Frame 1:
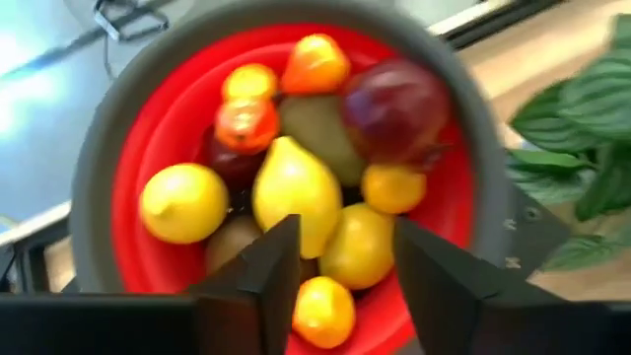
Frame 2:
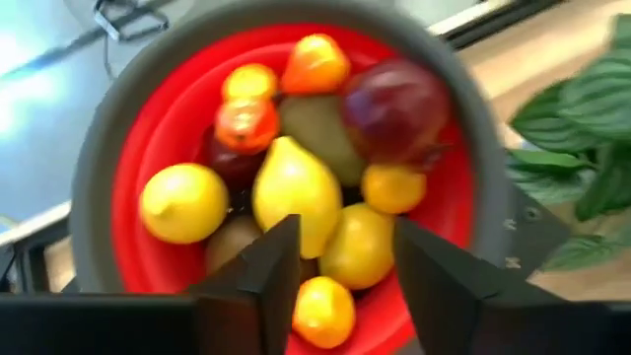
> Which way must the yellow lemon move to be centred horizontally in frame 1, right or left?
right
